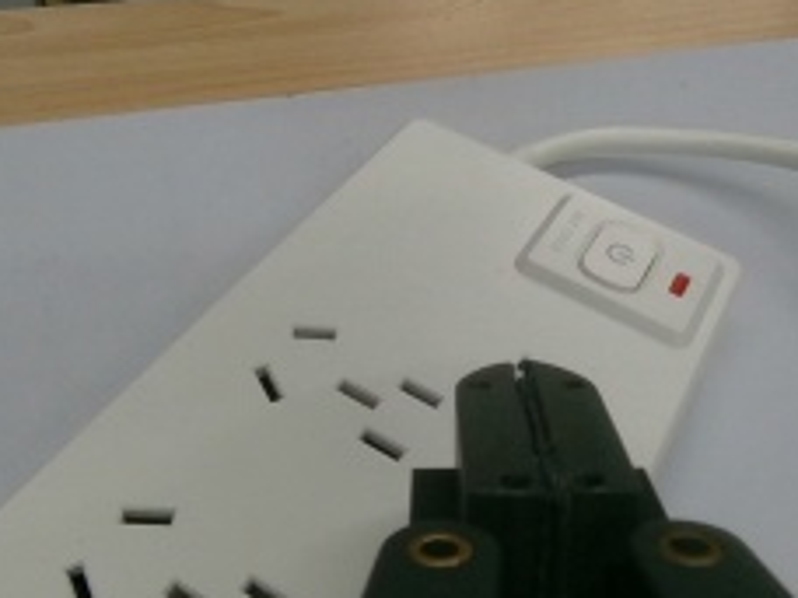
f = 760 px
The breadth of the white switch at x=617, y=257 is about 1.3 cm.
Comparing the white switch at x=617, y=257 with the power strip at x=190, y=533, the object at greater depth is the white switch.
